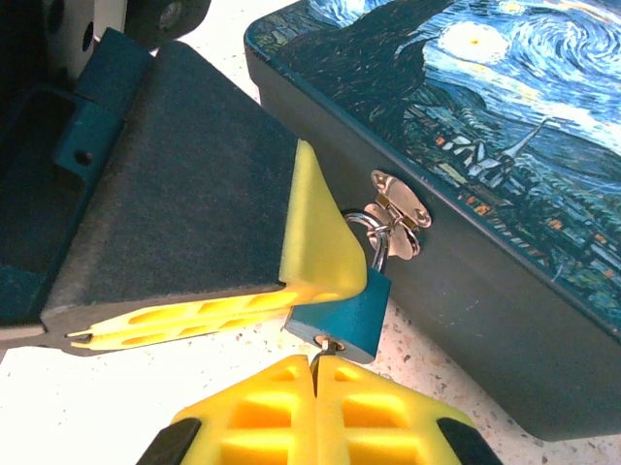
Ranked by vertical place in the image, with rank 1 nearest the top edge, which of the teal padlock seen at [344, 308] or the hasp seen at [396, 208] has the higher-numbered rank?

The teal padlock

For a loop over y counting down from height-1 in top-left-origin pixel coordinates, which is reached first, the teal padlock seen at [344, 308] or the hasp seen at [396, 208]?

The teal padlock

